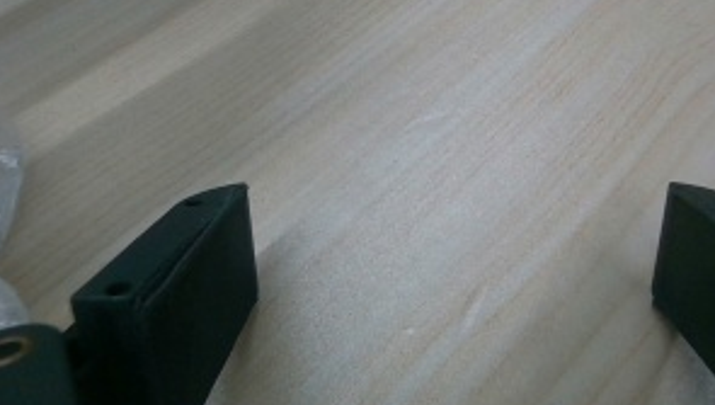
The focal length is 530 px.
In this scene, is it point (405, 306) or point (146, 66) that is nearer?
point (405, 306)

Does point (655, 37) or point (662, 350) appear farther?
point (655, 37)

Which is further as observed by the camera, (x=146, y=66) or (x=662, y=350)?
(x=146, y=66)

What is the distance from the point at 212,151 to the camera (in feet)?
0.40

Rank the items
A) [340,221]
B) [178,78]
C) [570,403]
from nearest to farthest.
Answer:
[570,403] → [340,221] → [178,78]

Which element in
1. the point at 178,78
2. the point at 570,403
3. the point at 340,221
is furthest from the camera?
the point at 178,78

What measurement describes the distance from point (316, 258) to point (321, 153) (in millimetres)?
25

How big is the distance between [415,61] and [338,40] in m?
0.02

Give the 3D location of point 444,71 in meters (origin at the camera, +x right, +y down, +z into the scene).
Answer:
(0.022, -0.033, 0.129)

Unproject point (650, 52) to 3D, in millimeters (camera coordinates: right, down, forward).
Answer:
(76, -39, 127)

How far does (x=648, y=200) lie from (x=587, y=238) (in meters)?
0.02

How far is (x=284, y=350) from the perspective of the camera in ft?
0.33

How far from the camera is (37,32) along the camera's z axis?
144 millimetres

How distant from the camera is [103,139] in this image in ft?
0.42

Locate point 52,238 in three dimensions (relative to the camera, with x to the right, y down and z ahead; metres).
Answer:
(-0.062, 0.007, 0.116)

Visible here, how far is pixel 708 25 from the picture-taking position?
13.0 cm

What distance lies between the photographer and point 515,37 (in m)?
0.13

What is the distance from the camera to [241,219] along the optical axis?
0.283 feet

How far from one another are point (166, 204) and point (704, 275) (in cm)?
10.3

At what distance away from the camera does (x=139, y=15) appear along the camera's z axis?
0.475ft

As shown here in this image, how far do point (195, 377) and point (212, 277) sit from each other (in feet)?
0.04

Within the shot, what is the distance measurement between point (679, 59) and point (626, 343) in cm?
7.7

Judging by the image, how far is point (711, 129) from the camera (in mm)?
115
